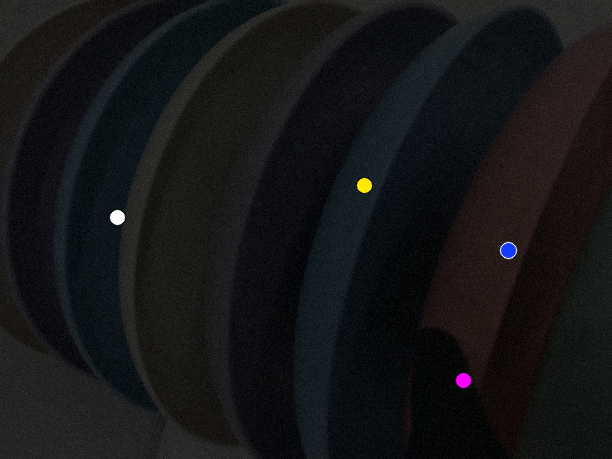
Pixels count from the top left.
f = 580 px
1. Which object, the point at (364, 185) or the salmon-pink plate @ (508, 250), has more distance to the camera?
The point at (364, 185).
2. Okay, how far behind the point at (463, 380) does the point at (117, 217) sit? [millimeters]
About 119 millimeters.
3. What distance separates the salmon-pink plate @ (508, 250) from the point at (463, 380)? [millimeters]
About 37 millimeters.
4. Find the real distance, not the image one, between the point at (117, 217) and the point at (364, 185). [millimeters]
About 112 millimeters.
